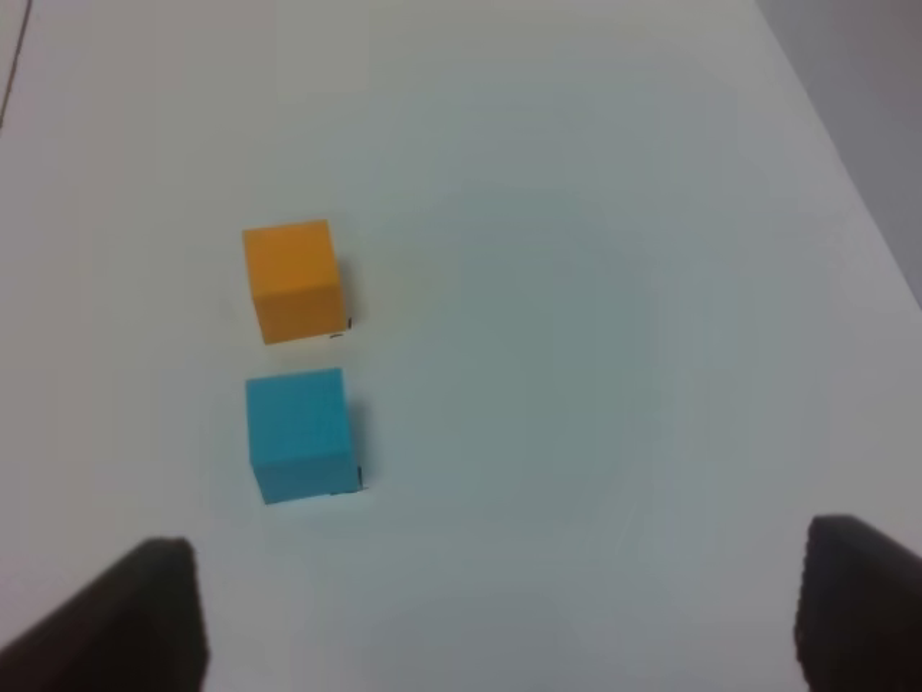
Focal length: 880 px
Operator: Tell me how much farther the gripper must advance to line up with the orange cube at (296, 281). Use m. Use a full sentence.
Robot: Measured along the approach axis, the fingertips are short of the orange cube at (296, 281) by 0.29 m.
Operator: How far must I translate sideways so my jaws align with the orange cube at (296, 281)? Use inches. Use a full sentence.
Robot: The lateral move that lines the hand up with the orange cube at (296, 281) is 3 in left.
